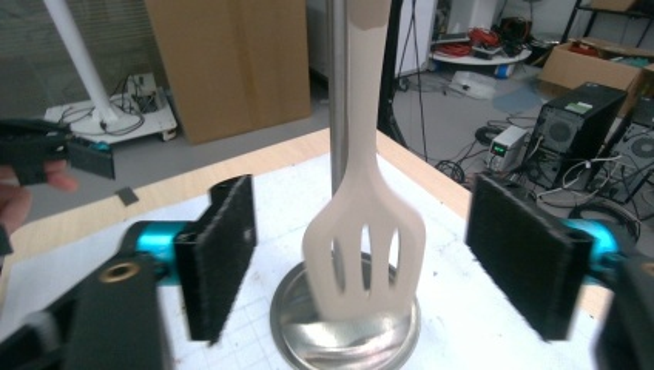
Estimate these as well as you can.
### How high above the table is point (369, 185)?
202 mm

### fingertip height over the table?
228 mm

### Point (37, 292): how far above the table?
0 mm

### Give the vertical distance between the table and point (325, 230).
177 mm

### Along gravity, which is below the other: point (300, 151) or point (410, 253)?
point (300, 151)

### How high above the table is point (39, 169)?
163 mm

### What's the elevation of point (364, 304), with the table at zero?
128 mm

